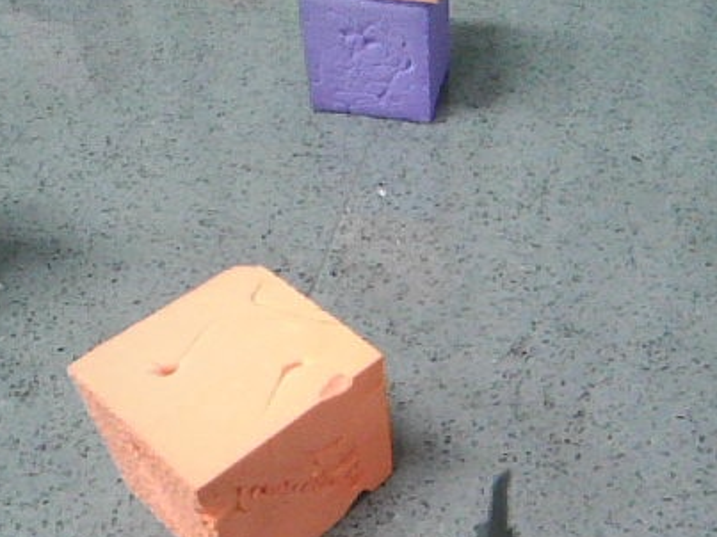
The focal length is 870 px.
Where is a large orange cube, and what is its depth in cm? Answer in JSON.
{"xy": [237, 404], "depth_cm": 23.2}
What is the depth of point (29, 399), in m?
0.310
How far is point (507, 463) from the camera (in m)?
0.293
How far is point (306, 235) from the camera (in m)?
0.369
